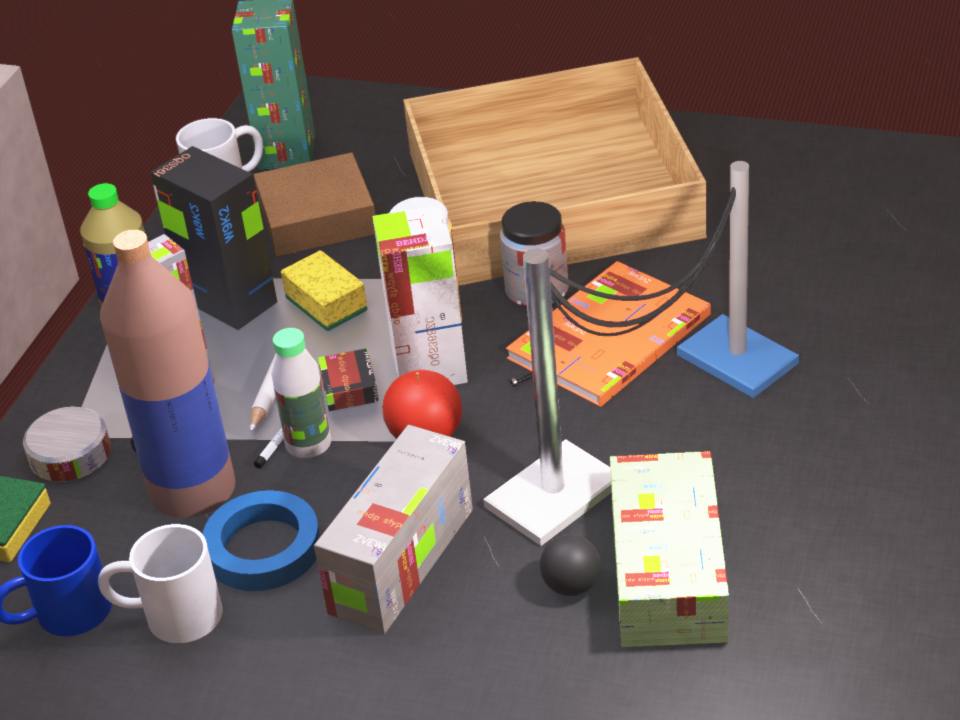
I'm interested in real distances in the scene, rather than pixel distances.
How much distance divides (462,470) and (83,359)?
1.692 feet

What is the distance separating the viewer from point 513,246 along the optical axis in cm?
198.9

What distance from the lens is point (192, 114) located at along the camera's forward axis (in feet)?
12.767

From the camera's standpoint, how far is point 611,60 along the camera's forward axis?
392.1 centimetres

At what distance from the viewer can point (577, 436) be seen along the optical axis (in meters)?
1.872

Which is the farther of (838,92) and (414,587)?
(838,92)

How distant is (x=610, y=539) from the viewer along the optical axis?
5.766ft

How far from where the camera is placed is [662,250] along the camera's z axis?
209.9 centimetres

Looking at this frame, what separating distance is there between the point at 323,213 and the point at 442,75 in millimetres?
1850

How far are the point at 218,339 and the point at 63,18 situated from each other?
2.444 m

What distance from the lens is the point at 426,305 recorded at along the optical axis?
187.3 centimetres

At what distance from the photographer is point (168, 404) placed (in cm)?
173.2

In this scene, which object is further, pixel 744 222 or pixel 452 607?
pixel 744 222

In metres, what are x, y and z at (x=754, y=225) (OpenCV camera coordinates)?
(0.317, -0.155, 2.122)

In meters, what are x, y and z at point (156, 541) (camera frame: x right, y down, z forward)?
(-0.300, 0.168, 1.703)

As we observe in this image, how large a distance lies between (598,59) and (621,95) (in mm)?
1660

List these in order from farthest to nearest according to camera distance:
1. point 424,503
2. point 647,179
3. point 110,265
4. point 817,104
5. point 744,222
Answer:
point 817,104, point 647,179, point 110,265, point 744,222, point 424,503
